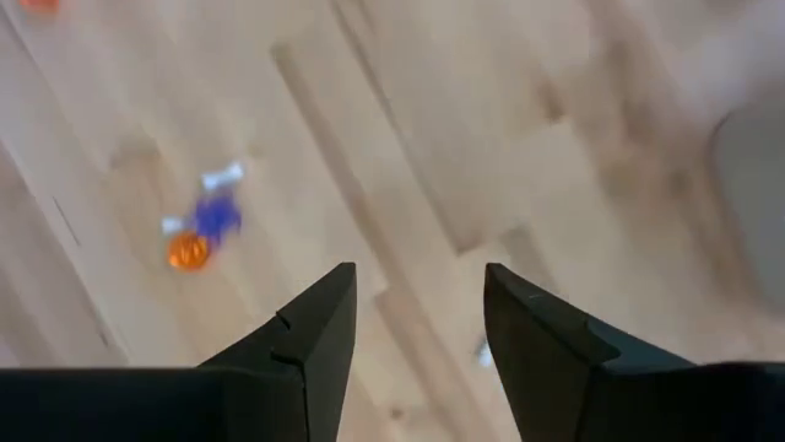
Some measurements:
The side of the gripper that the orange ball near (189, 247) is on is the left.
The forward offset of the orange ball near (189, 247) from the gripper's fingertips along the gripper's pointing direction is 5in.
